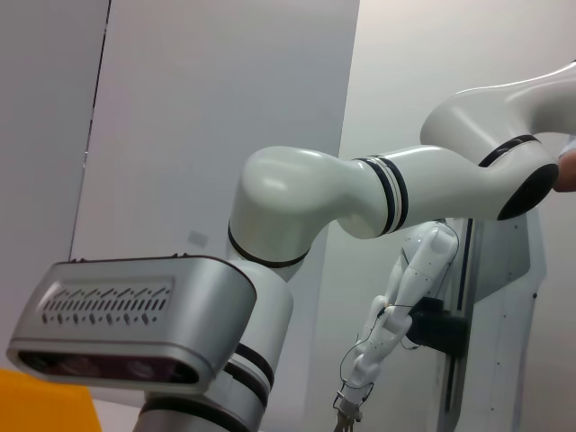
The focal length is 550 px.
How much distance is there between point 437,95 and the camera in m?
2.586

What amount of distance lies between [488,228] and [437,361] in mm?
538

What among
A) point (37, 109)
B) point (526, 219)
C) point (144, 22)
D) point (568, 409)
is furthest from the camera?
point (568, 409)

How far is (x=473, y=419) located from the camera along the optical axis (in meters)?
1.947

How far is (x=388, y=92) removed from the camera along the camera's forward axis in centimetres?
259.9

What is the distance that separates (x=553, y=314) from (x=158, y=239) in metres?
2.255

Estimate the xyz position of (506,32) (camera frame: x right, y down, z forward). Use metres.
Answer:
(1.041, -0.864, 2.573)

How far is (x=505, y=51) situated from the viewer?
2571 millimetres

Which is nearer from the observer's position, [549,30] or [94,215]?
[94,215]

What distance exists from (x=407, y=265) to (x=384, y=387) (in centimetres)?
76.1

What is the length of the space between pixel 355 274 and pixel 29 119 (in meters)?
2.005

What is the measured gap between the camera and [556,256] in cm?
257.5

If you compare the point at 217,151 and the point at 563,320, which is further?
the point at 563,320

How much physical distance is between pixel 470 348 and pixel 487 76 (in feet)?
4.314

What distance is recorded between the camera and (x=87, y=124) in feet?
2.974

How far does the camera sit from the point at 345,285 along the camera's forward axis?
261.3 cm

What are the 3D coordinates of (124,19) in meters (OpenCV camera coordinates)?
(-0.258, -0.328, 0.909)

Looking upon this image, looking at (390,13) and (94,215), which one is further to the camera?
(390,13)

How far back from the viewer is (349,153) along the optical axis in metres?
2.613

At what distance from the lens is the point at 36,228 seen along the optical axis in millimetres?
813

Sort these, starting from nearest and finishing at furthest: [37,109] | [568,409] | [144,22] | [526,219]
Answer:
[37,109] < [144,22] < [526,219] < [568,409]

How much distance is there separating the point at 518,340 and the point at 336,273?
0.900m

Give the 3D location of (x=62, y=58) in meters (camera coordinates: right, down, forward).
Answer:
(-0.340, -0.249, 0.858)
